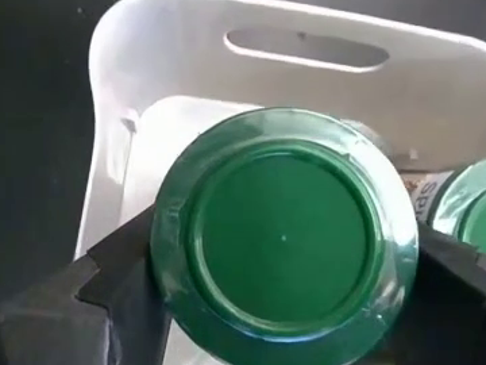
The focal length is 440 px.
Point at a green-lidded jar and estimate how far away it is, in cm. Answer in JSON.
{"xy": [282, 246], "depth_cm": 7.3}
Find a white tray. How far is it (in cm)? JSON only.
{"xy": [444, 100], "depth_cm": 16.0}
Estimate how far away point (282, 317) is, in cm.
7.2
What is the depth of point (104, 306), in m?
0.061
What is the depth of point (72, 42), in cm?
20.5
